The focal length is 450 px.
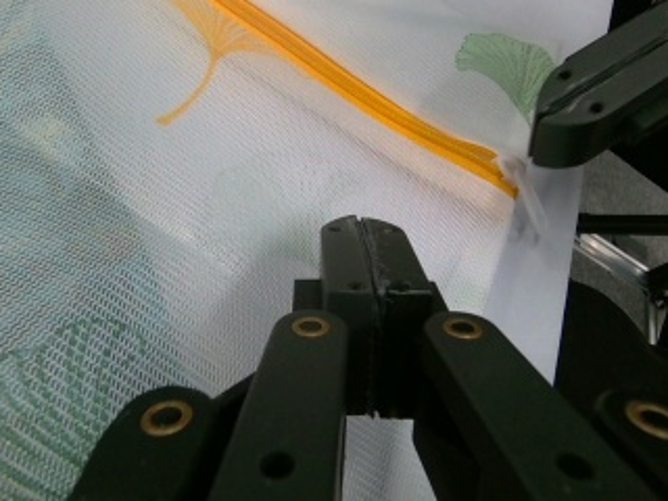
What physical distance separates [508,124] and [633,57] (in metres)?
0.05

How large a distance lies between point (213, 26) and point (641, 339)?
0.739ft

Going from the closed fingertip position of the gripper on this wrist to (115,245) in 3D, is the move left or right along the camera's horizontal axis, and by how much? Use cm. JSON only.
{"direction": "left", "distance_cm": 5.1}

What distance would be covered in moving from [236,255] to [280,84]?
0.191ft

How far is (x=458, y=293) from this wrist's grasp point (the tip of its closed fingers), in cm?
3.0

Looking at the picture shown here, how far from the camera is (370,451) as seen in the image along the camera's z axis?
8.7cm

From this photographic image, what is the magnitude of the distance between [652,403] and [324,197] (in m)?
0.08

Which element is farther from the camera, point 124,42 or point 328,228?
point 124,42

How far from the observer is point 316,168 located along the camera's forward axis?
123 millimetres

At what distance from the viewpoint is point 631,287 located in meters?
1.06

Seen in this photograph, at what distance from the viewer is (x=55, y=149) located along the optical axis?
0.318 feet

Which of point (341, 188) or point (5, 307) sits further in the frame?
point (341, 188)

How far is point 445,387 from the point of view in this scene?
6.2 cm

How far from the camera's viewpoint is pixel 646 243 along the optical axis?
3.755ft

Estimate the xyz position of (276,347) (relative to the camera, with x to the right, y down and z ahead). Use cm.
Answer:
(-0.8, 1.4, 6.4)

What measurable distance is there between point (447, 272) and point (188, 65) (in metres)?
0.09

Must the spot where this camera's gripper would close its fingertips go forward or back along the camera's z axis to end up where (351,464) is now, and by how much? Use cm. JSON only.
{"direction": "back", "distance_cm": 2.8}

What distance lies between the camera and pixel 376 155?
5.26 inches

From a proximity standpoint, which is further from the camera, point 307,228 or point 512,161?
point 512,161

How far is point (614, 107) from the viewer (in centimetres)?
10.9

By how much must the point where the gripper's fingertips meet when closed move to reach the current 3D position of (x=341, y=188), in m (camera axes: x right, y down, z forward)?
(-0.002, -0.024, 0.009)

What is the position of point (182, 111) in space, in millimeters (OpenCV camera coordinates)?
(-39, -35, 114)

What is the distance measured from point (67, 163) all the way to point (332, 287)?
2.65 inches

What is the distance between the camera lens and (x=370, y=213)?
123 millimetres

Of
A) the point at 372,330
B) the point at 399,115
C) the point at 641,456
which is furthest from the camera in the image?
the point at 399,115

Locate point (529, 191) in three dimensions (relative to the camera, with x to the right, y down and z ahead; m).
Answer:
(0.066, -0.020, 0.156)

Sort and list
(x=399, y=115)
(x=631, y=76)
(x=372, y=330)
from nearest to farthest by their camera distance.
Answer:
(x=372, y=330), (x=631, y=76), (x=399, y=115)
